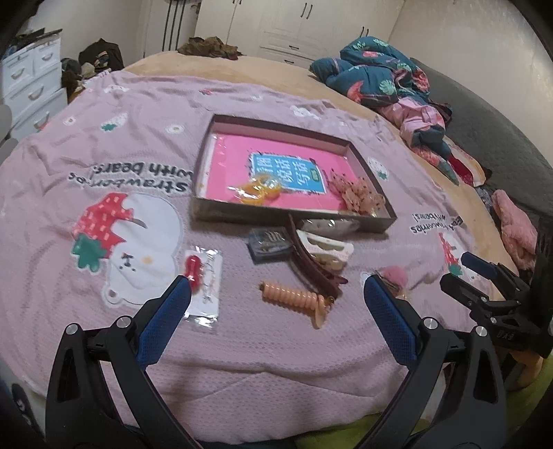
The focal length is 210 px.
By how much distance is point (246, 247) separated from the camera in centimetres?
24.2

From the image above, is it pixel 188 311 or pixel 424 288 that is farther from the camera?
pixel 424 288

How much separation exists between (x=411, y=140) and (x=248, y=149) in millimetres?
768

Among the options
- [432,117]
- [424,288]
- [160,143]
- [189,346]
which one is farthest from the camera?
[432,117]

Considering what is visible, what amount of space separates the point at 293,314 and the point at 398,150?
2.203ft

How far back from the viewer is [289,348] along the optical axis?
0.176 m

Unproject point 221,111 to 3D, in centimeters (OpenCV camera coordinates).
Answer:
(-12.2, -24.2, 41.9)

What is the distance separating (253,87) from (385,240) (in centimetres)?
57.9

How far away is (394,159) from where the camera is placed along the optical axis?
53.8cm

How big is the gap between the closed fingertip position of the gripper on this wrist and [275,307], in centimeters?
8.9

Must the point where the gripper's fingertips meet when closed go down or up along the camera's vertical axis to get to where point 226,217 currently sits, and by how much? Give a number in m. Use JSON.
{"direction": "up", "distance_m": 0.038}

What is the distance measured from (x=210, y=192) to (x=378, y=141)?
51.8 centimetres

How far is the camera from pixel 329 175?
1.264 ft

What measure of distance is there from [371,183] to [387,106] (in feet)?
2.978

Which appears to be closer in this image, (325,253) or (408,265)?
(325,253)

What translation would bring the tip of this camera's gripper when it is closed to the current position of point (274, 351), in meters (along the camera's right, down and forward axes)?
(-0.001, 0.087, 0.040)

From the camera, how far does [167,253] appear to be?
0.667ft

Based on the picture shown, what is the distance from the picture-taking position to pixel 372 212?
1.023 feet

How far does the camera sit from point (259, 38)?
1.810 m

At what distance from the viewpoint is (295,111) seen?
542mm

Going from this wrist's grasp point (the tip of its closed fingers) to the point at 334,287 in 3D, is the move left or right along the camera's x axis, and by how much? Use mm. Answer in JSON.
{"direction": "right", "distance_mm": 61}

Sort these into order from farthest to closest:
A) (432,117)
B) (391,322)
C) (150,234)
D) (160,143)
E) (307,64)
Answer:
1. (307,64)
2. (432,117)
3. (160,143)
4. (150,234)
5. (391,322)

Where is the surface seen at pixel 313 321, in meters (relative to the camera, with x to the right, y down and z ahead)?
(0.039, 0.105, 0.202)

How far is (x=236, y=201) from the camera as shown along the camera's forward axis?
0.927 feet

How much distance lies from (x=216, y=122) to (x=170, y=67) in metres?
0.711

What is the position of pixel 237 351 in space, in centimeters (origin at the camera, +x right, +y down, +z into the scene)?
(-3.4, 11.7, 16.1)

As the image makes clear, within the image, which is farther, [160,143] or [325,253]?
[160,143]
